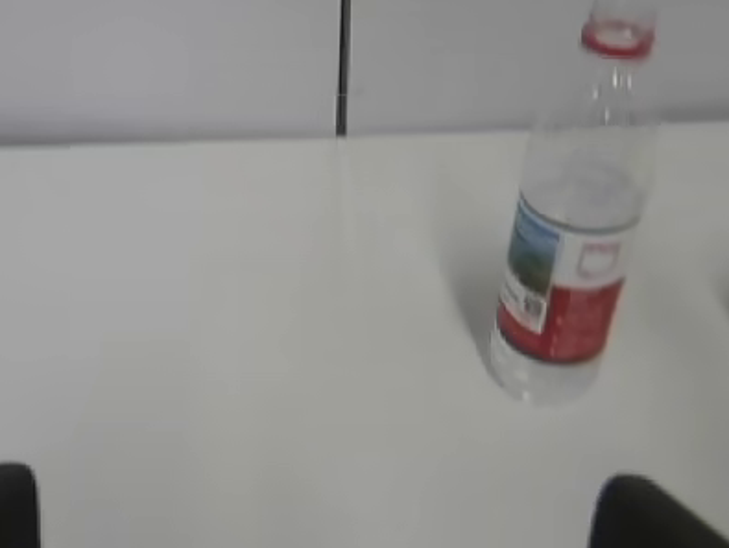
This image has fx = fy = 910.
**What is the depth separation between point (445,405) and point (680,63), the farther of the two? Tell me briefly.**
26.6 cm more distance.

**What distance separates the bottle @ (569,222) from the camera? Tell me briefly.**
44.9 cm.

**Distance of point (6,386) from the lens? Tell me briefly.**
Maybe 50.2 cm.

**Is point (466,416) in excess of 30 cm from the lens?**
Yes.

